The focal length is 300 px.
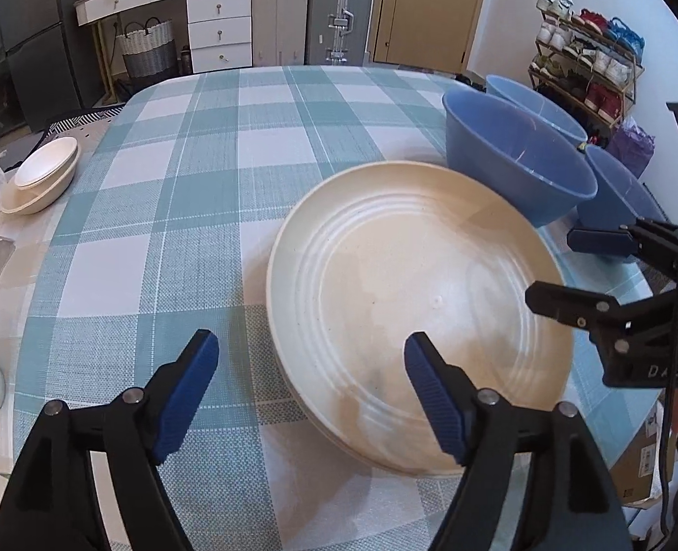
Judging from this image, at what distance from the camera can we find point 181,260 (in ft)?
0.67

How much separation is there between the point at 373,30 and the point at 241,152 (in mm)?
2252

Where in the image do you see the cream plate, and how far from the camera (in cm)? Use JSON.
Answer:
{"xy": [417, 310], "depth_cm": 18.9}

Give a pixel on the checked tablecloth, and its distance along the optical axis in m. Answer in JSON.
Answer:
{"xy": [201, 152], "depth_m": 0.281}

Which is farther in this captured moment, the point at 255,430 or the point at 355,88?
the point at 355,88

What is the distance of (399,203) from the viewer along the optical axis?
0.715 feet

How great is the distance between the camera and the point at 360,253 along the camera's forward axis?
20.0 cm

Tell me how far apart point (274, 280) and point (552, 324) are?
0.18 m

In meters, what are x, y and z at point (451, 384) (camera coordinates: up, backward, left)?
(-0.032, -0.081, -0.034)

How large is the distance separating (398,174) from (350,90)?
301mm

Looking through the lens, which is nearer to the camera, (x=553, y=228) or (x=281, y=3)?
(x=553, y=228)

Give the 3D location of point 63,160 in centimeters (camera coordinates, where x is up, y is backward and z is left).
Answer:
(17.7, -30.4, 43.5)

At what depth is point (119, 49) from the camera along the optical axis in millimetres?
1150

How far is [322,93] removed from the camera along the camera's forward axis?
39.8cm

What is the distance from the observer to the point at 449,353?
0.568 feet

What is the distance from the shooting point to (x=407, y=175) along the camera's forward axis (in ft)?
0.70

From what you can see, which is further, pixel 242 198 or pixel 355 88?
pixel 355 88

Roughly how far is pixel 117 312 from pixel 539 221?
0.33 m

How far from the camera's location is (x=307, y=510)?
0.413ft
